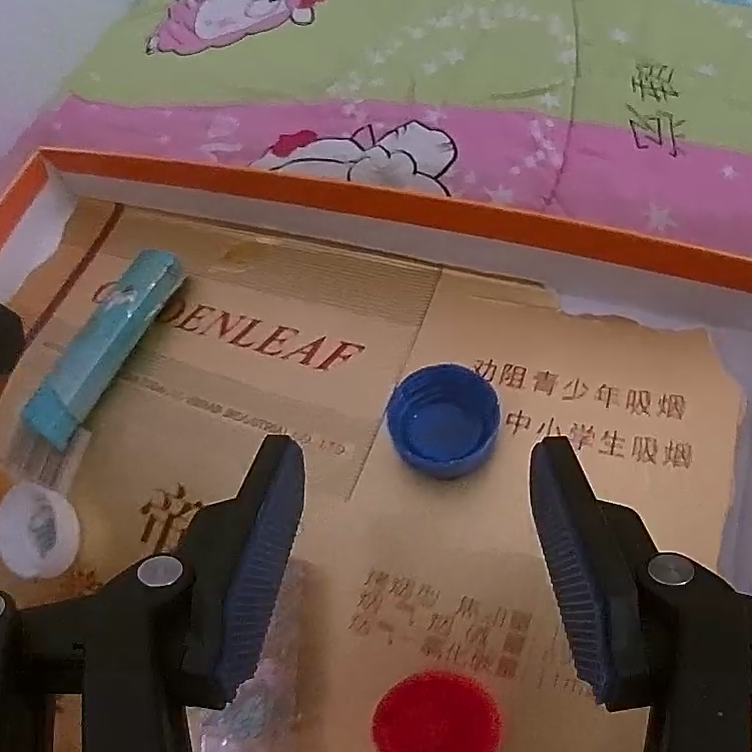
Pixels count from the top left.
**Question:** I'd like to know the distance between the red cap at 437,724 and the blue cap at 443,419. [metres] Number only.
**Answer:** 0.083

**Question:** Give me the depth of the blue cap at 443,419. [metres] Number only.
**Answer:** 0.170

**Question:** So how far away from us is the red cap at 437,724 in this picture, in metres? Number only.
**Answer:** 0.121

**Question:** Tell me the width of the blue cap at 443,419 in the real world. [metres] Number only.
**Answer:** 0.031

